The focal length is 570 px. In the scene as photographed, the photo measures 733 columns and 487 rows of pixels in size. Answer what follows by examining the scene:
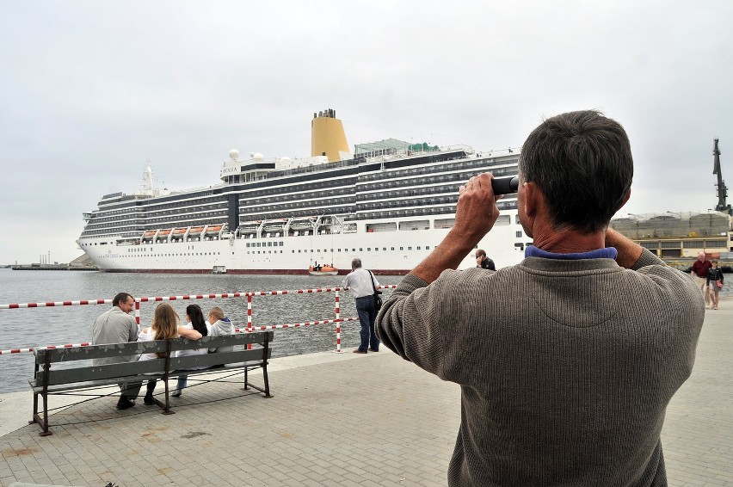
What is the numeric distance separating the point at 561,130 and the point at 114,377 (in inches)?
217

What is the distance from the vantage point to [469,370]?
1.28 m

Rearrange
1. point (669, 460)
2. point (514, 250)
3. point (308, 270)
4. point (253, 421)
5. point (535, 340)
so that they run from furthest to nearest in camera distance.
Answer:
point (308, 270) > point (514, 250) > point (253, 421) > point (669, 460) > point (535, 340)

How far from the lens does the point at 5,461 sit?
14.6 feet

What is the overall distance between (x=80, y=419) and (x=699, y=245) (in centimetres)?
6705

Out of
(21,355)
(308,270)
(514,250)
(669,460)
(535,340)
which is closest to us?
(535,340)

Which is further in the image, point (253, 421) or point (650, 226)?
point (650, 226)

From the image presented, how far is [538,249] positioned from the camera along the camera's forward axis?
50.9 inches

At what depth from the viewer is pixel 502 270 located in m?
1.28

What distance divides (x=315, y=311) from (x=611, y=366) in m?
20.7

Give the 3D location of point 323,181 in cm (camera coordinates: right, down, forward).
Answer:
(-454, -655, 6116)

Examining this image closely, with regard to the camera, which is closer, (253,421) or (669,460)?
(669,460)

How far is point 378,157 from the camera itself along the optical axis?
56.8m

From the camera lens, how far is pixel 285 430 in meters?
5.25

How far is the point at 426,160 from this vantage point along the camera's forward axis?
171 ft

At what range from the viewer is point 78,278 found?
7950cm

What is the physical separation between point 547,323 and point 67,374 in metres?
5.44

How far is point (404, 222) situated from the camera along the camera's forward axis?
5256cm

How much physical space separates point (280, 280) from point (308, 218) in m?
9.60

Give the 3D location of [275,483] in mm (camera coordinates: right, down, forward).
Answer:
(-631, 1671, 3990)

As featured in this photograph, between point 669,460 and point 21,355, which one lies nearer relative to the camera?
point 669,460

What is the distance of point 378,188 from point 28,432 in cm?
5038

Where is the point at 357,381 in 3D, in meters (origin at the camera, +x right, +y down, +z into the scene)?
(-0.12, 1.76, 7.33)
